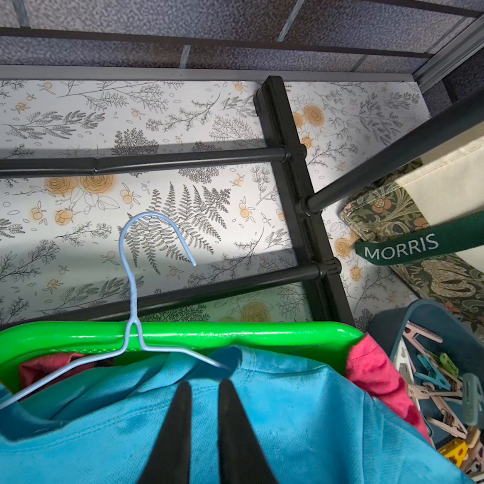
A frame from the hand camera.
1. Shift needed to aim at the blue t-shirt at (100, 439), excluding any forward motion? (in inches) A rough figure will do. Spell it out.
three inches to the left; four inches down
2. Is the dark green strap at (402, 246) inside 6.8 inches of the manipulator's finger tips?
no
3. How far does the hand need to go straight ahead to be even with the blue t-shirt at (100, 439)? (in inches) A rough figure will do. Spell it out.
two inches
